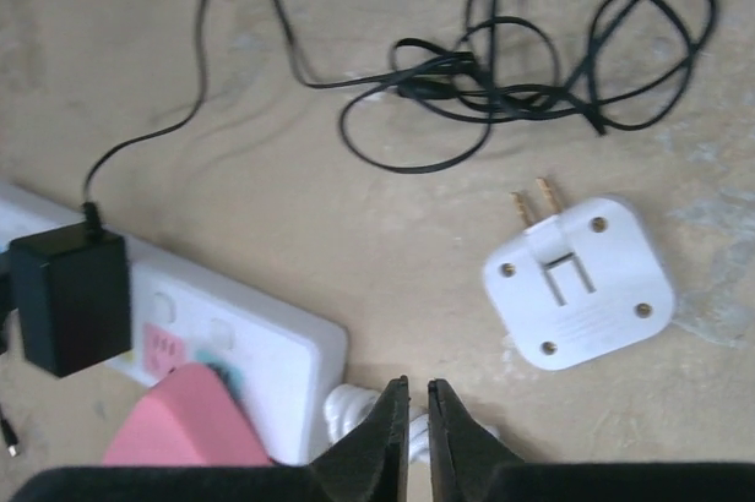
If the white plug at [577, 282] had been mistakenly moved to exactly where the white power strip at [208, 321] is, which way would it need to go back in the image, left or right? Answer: right
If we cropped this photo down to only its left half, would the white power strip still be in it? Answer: yes
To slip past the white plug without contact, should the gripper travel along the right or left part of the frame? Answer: left
